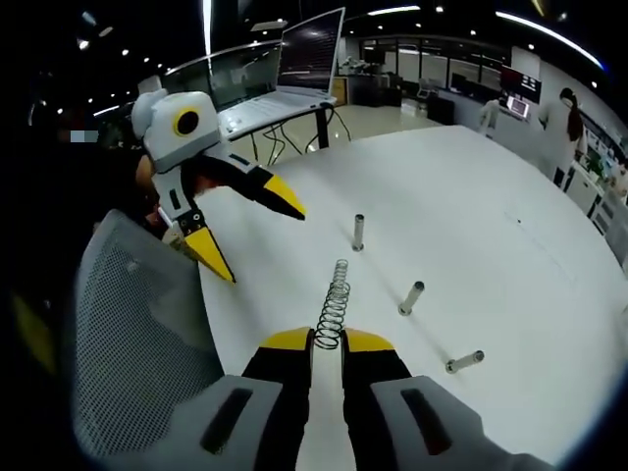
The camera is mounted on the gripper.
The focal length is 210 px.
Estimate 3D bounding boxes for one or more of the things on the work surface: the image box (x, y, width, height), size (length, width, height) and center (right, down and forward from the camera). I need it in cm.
metal bolt: [445, 350, 40, 24]; [1.8, 1.0, 5.7]; [14.7, 12.6, 13.6] cm
metal bolt: [398, 282, 27, 34]; [1.4, 0.9, 5.8]; [10.1, 7.0, 19.6] cm
metal bolt: [352, 214, 12, 37]; [1.1, 0.7, 5.8]; [5.9, 0.0, 27.1] cm

